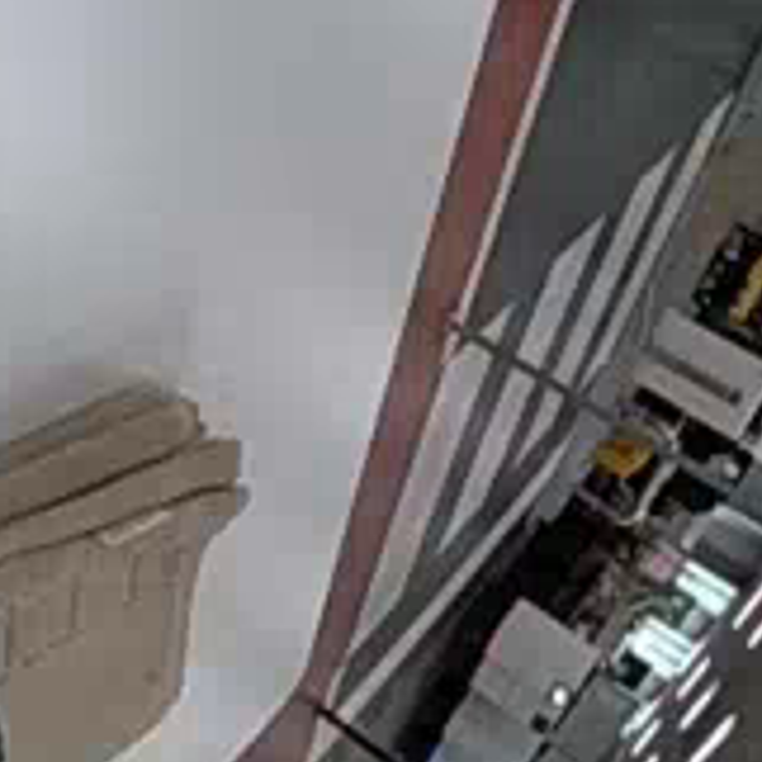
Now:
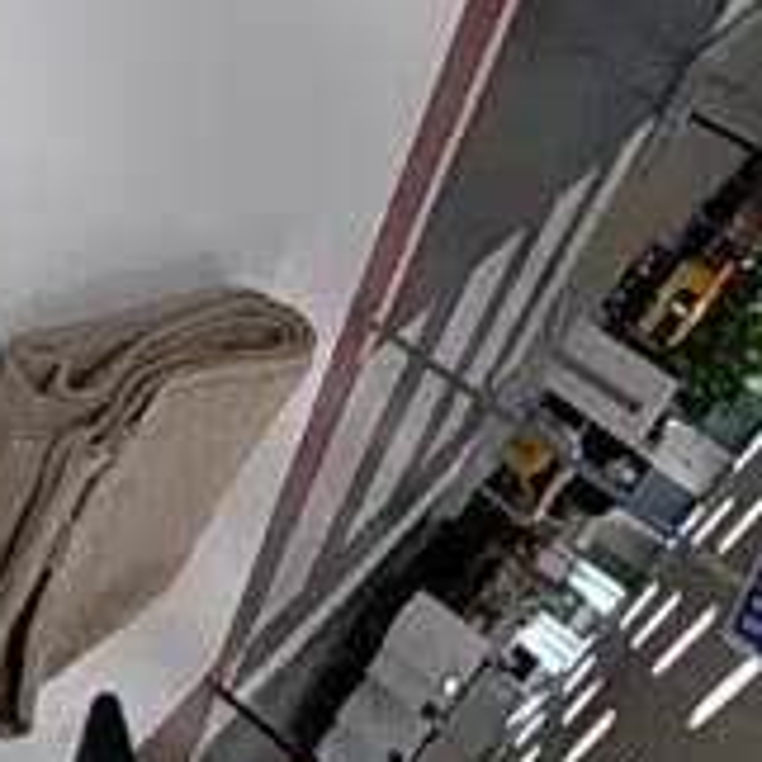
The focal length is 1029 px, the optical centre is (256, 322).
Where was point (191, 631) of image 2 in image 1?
[276, 646]
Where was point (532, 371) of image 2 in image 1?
[622, 366]
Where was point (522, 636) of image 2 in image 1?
[631, 642]
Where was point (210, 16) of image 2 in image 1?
out of view
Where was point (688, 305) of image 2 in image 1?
out of view
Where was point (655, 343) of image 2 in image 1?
[750, 330]
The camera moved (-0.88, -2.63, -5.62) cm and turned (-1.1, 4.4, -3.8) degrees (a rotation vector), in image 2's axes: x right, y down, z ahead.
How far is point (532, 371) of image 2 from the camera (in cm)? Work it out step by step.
Same point in image 1: (622, 366)
Lens distortion: small
Without the rotation = (622, 366) rotated by (1.1, -4.4, 3.8) degrees = (532, 366)
Shift in y = 366 - 371 = -5 px, too small to triangulate
Depth by eye ≈ 706.7 cm
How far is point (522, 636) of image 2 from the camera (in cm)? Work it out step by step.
Same point in image 1: (631, 642)
Lens distortion: small
Without the rotation = (631, 642) rotated by (1.1, -4.4, 3.8) degrees = (521, 634)
Shift in y = 634 - 636 = -2 px, too small to triangulate
Depth by eye ≈ 804.1 cm
